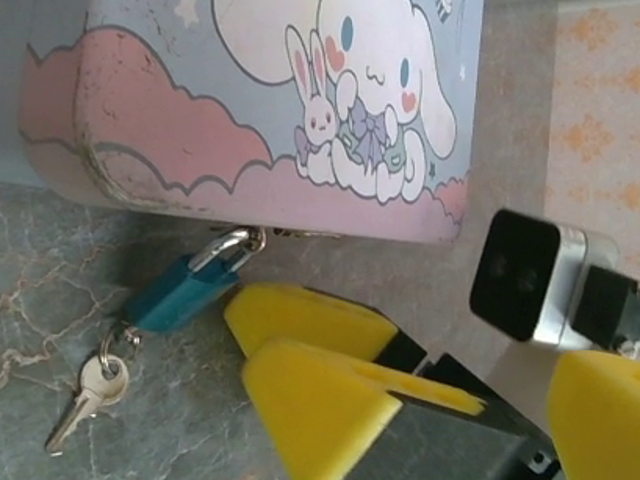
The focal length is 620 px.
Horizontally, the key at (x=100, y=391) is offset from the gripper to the left.
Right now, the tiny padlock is 8 centimetres from the gripper tips.
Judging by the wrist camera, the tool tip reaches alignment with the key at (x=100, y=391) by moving down.
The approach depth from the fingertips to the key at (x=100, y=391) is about 6 centimetres.
